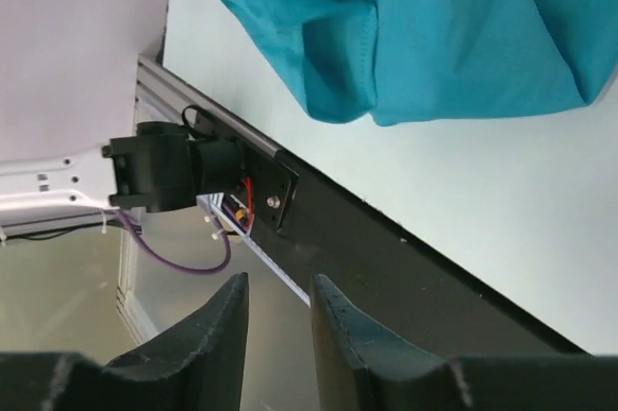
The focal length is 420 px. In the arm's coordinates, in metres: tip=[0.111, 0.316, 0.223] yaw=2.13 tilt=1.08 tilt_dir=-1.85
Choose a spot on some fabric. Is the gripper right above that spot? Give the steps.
Fabric: pixel (397, 49)
Spot straight below the gripper: (518, 226)
Offset right in the picture ≈ -0.069 m
Offset up in the picture ≈ 0.118 m
Picture right, in the arm's axes = (cos(yaw), sin(yaw)) = (cos(2.13), sin(2.13)) = (-0.531, 0.848)
Picture up, in the arm's axes = (-sin(yaw), cos(yaw)) = (-0.848, -0.531)
Move = offset right × picture right + offset up × picture up = -0.069 × (-0.531, 0.848) + 0.118 × (-0.848, -0.531) = (-0.063, -0.121) m
Goal = tip + move = (0.111, 0.316) + (-0.063, -0.121) = (0.048, 0.195) m
Distance to move = √((-0.063)² + (-0.121)²) = 0.136 m
Lined up (within 0.02 m)? 0.136 ≥ 0.02, so no
